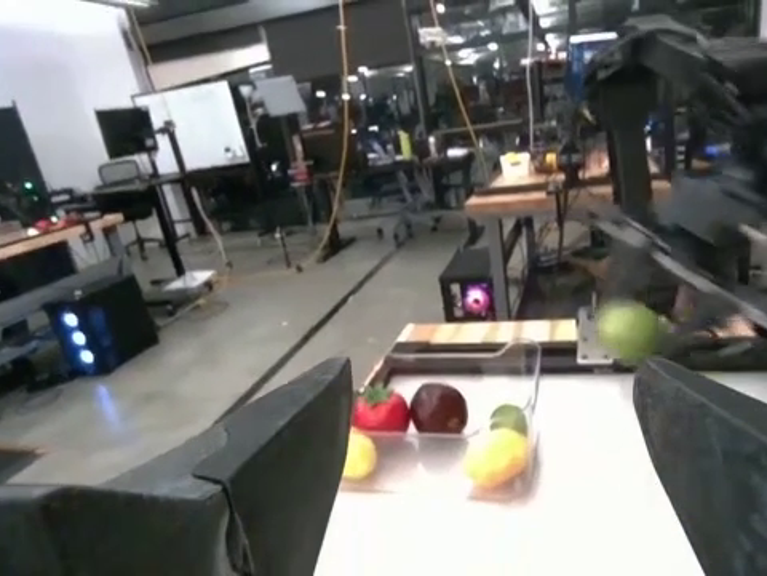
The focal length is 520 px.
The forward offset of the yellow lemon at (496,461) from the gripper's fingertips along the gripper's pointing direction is 13.2 inches.
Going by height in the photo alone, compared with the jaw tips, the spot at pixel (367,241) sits higher.
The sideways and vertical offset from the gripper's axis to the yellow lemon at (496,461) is 1.5 inches to the right and 11.1 inches down.
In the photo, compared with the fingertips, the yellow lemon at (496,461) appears lower.
